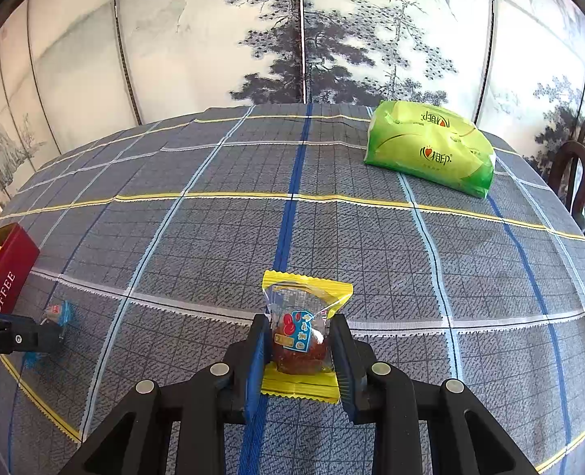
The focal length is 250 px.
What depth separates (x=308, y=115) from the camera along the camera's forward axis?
35.8 centimetres

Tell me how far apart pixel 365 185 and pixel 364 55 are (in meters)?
0.44

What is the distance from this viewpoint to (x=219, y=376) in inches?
2.72

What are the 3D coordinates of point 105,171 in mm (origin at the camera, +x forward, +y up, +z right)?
(297, 108, -288)

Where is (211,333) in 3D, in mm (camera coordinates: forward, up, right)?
(125, -52, -45)

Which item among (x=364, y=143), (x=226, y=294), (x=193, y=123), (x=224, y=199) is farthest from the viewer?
(x=193, y=123)

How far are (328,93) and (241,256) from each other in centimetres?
51.1

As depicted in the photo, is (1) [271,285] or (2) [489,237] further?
(2) [489,237]

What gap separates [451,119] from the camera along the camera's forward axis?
20.6 cm

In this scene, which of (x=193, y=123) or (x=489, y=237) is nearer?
(x=489, y=237)

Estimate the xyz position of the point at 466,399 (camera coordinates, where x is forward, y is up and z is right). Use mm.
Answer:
(51, -49, 54)

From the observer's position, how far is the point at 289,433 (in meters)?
0.09

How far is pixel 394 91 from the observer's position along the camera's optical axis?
0.50 metres

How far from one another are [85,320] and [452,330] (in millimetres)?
245

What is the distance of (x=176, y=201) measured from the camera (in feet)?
0.70

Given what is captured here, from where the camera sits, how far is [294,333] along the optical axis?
0.10 metres

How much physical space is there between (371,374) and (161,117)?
2.532 feet

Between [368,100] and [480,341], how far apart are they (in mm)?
576

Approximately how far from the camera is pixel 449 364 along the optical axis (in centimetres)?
10.2

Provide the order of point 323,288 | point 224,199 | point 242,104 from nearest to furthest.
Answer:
point 323,288 → point 224,199 → point 242,104

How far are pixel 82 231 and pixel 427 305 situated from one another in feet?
1.04

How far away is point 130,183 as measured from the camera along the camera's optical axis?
0.818 feet

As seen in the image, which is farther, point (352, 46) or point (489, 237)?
point (352, 46)
